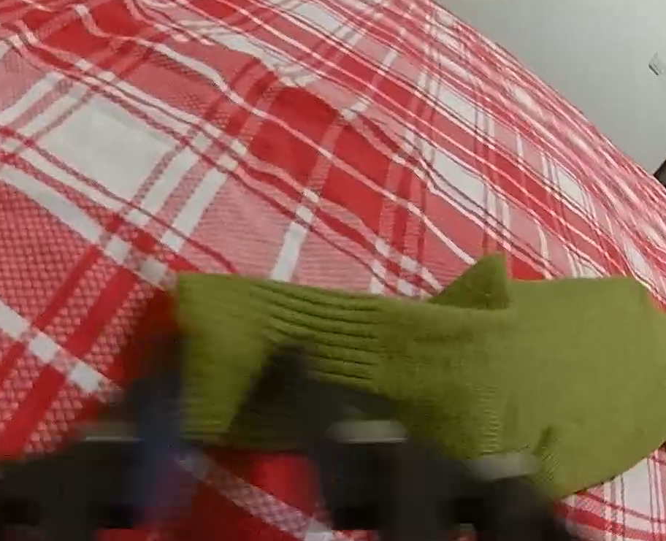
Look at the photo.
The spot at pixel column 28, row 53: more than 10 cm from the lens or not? Yep
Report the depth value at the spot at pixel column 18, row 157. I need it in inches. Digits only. 4.9
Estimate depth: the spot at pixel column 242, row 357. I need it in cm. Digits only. 11.4
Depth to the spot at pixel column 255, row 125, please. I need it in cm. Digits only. 20.4
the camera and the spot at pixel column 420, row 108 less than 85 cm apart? Yep
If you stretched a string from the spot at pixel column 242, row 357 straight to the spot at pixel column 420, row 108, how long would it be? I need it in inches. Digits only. 12.0
